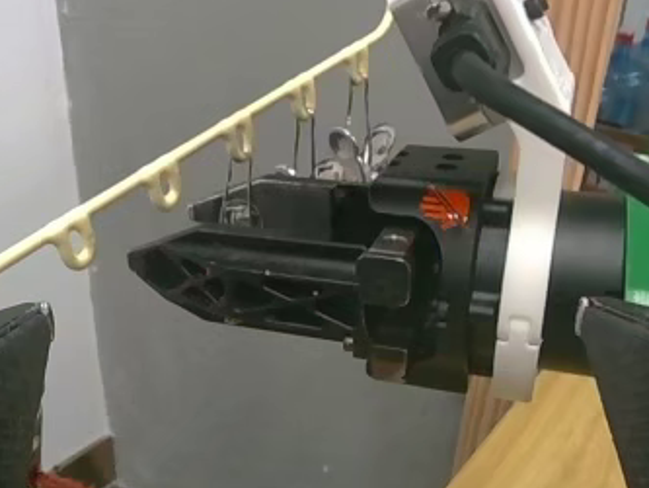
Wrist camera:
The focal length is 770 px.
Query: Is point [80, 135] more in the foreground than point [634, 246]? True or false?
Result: false
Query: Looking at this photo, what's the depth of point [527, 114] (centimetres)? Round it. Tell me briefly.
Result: Close to 14cm.
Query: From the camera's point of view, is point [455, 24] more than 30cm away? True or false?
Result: false
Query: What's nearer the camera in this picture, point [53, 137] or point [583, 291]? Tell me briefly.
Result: Closer: point [583, 291]
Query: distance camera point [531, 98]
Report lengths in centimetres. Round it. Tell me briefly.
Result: It's about 14cm away.
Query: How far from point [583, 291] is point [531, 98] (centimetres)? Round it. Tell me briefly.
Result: About 6cm, straight-line.
